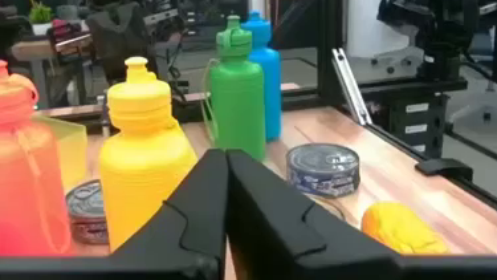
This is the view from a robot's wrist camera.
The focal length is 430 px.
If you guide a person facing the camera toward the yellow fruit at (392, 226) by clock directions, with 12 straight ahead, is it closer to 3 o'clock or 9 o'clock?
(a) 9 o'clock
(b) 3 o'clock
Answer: a
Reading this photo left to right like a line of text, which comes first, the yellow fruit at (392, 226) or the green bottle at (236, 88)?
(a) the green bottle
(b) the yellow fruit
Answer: a
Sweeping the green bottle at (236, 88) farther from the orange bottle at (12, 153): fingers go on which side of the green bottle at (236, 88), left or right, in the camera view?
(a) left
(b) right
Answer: a
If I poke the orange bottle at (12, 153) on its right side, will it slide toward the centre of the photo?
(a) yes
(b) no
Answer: b
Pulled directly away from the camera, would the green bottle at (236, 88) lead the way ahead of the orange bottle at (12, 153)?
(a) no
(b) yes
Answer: b
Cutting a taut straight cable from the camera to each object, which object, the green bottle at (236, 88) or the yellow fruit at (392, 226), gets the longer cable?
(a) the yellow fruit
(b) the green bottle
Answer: b
